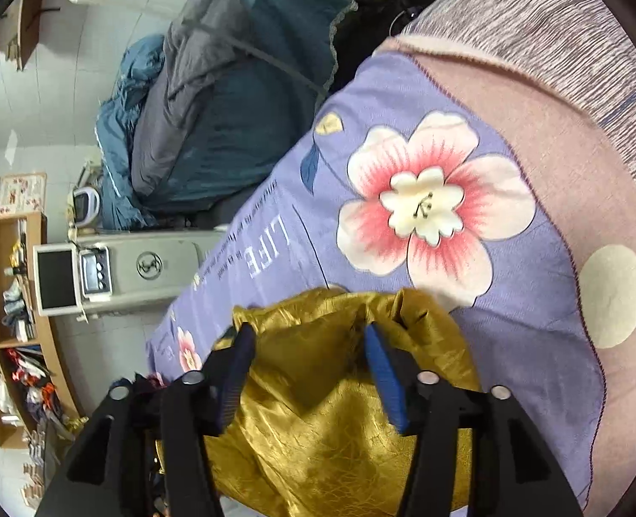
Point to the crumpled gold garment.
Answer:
(331, 430)

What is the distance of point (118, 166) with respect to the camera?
3.554 ft

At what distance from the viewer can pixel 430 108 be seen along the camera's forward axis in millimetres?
148

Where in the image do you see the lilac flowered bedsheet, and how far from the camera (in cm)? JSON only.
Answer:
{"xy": [500, 324], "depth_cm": 13.5}

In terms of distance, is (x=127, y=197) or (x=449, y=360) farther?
(x=127, y=197)

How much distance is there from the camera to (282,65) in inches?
18.69

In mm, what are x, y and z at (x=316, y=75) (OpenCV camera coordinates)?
(2, -469, 554)

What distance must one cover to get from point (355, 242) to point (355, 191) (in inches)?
1.63

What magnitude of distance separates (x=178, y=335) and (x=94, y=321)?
1270 mm

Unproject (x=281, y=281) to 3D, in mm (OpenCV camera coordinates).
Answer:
(-42, 26, 296)

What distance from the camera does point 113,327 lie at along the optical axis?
133.1 centimetres

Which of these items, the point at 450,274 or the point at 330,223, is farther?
the point at 330,223

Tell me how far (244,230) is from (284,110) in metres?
0.470

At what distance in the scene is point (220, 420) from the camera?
0.200 ft

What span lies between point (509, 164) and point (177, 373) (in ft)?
3.009

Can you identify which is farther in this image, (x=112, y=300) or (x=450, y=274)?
(x=112, y=300)

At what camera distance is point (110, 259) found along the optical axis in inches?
40.37

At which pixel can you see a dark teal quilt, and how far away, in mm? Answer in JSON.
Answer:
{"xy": [224, 125], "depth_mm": 628}

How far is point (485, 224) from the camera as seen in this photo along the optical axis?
138 millimetres

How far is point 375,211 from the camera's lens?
7.66 inches
